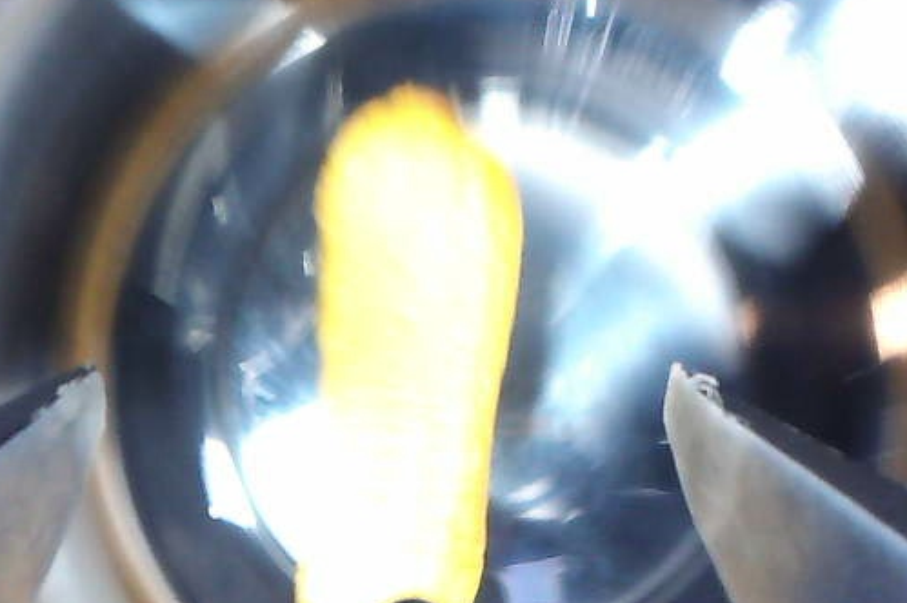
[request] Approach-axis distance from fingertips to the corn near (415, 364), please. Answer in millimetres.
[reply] 33 millimetres
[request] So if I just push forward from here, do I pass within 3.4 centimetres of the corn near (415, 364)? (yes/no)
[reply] yes
